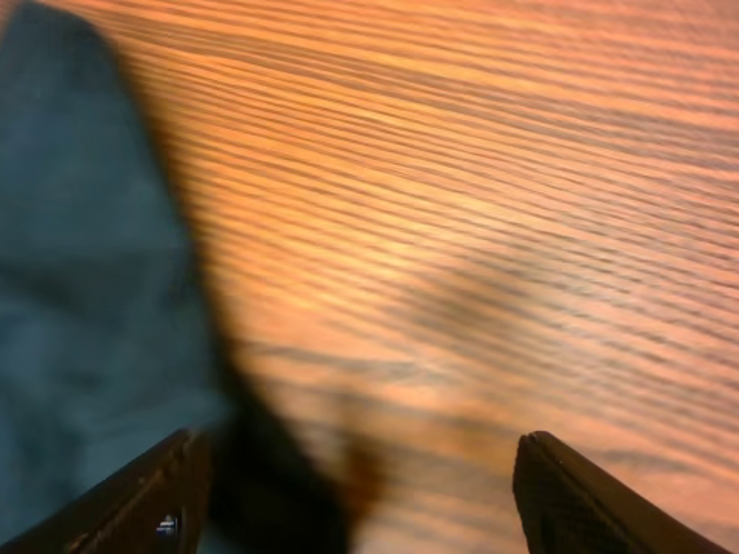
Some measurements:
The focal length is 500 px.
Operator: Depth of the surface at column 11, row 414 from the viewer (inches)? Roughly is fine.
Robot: That's 7 inches.
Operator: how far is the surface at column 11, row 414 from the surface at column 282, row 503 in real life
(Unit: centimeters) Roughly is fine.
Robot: Approximately 11 centimeters.
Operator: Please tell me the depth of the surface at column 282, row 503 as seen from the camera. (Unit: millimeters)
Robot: It's about 162 millimeters away.
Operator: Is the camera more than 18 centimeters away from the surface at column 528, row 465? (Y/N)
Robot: N
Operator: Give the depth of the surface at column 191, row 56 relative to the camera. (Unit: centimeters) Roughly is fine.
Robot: About 20 centimeters from the camera.
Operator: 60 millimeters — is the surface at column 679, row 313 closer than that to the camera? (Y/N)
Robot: N
